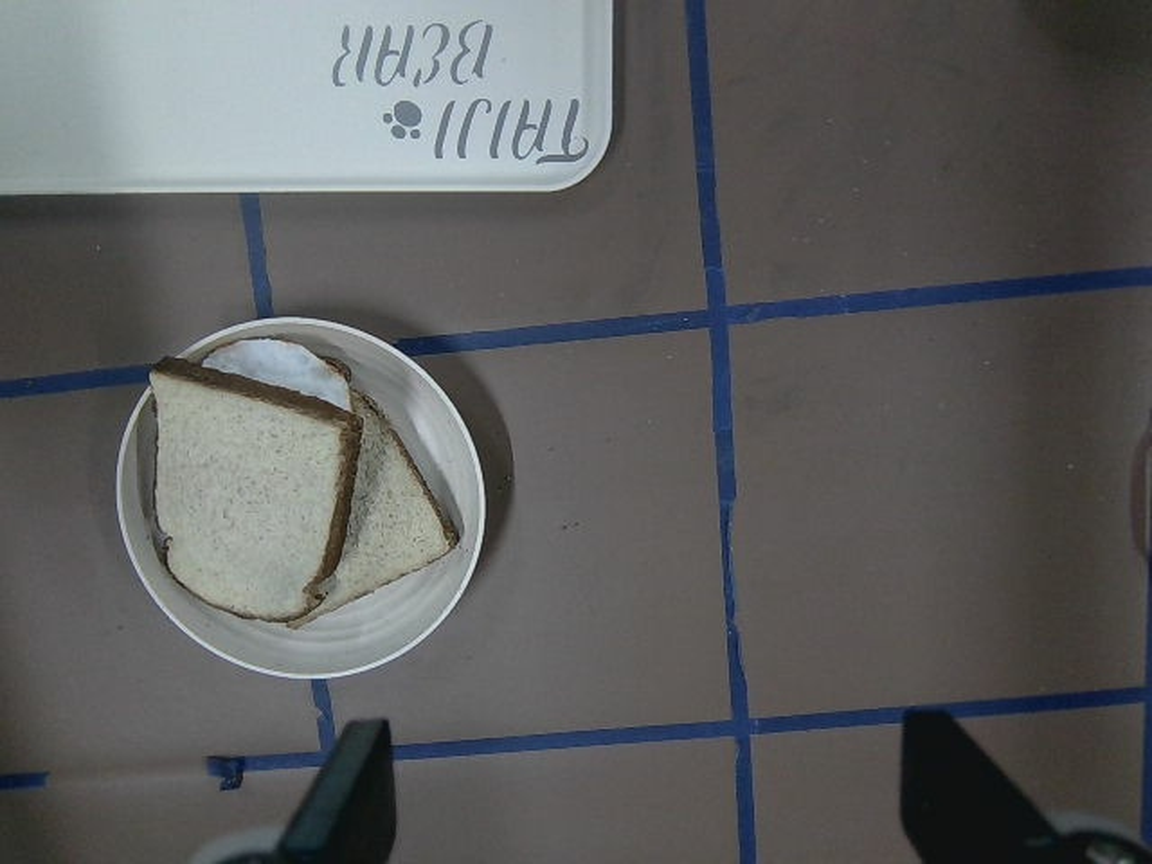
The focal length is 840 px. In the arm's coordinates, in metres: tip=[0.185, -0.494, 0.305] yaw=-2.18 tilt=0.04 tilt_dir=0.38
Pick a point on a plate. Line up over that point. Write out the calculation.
Plate: at (366, 634)
Spot straight below the gripper: (619, 485)
Gap right in the picture: about -0.144 m
Gap up in the picture: about -0.082 m
Picture right, in the arm's axes = (cos(yaw), sin(yaw)) = (cos(-2.18), sin(-2.18)) = (-0.572, -0.820)
Picture up, in the arm's axes = (-sin(yaw), cos(yaw)) = (0.820, -0.572)
Move = gap right * picture right + gap up * picture up = -0.144 * (-0.572, -0.820) + (-0.082) * (0.820, -0.572) = (0.015, 0.165) m
New position = tip + move = (0.185, -0.494) + (0.015, 0.165) = (0.200, -0.329) m
Length of the move = sqrt(0.015^2 + 0.165^2) = 0.166 m
Lined up before the move (within 0.02 m)? 0.166 >= 0.02, so no
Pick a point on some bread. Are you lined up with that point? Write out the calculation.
Bread: at (254, 454)
Spot straight below the gripper: (619, 485)
Gap right in the picture: about -0.186 m
Gap up in the picture: about 0.025 m
Picture right, in the arm's axes = (cos(yaw), sin(yaw)) = (cos(-2.18), sin(-2.18)) = (-0.572, -0.820)
Picture up, in the arm's axes = (-sin(yaw), cos(yaw)) = (0.820, -0.572)
Move = gap right * picture right + gap up * picture up = -0.186 * (-0.572, -0.820) + 0.025 * (0.820, -0.572) = (0.127, 0.138) m
New position = tip + move = (0.185, -0.494) + (0.127, 0.138) = (0.312, -0.356) m
Length of the move = sqrt(0.127^2 + 0.138^2) = 0.188 m
Lined up (within 0.02 m)? 0.188 >= 0.02, so no
